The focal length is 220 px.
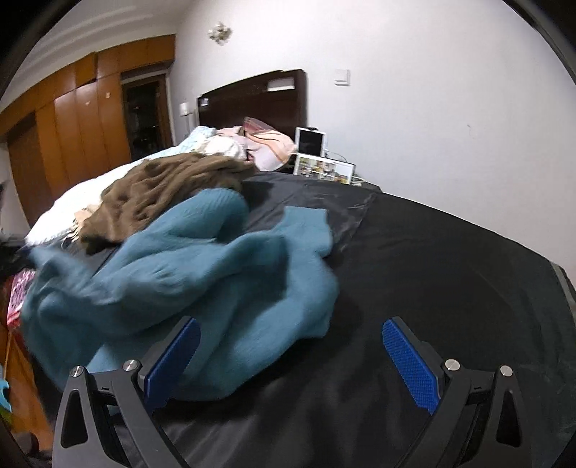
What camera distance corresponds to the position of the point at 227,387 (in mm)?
141

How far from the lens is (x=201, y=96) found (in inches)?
72.65

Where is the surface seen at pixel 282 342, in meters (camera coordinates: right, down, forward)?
(-0.006, 0.070, 0.162)

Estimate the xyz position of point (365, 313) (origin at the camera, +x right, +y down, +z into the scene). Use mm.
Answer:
(79, 65, 218)

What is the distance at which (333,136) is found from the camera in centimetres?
104.6

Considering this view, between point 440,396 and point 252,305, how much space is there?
6.27 inches

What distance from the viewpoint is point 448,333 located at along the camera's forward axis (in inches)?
7.27

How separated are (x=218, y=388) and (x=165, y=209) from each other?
0.275m

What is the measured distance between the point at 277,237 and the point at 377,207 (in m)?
0.283

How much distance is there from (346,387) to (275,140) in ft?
4.050

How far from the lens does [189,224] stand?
24.0 cm

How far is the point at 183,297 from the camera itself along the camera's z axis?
0.457 ft

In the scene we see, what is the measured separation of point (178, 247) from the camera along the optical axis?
206mm

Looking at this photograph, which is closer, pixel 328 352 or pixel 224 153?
pixel 328 352

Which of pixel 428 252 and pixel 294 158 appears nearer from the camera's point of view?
pixel 428 252

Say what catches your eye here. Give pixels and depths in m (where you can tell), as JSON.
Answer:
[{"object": "wooden wardrobe", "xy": [72, 136]}, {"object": "dark headboard", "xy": [251, 97], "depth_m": 1.303}, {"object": "bare sheet", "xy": [432, 270], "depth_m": 0.264}, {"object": "sweater", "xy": [202, 273], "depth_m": 0.152}]

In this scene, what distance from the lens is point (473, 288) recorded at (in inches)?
9.01

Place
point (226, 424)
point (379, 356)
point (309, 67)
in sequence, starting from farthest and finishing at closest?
point (309, 67), point (379, 356), point (226, 424)
